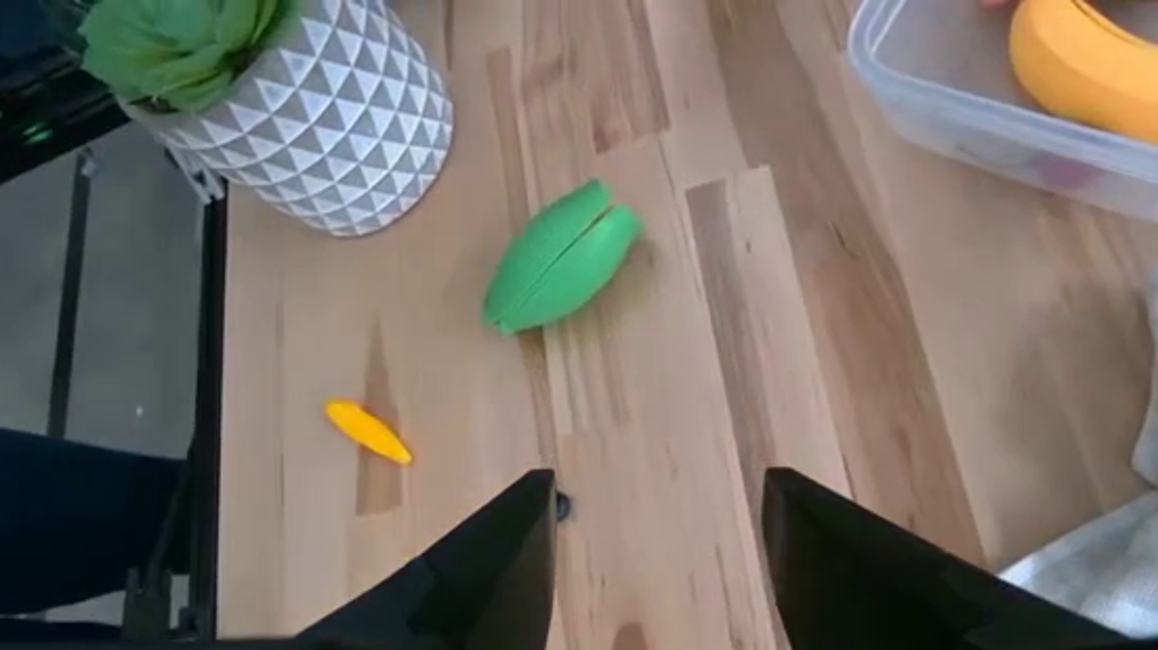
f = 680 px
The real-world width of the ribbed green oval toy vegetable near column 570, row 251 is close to 1.7 inches.
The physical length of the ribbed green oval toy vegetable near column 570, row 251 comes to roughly 3.2 inches.
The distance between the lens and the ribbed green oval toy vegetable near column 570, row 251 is 12.5 inches.
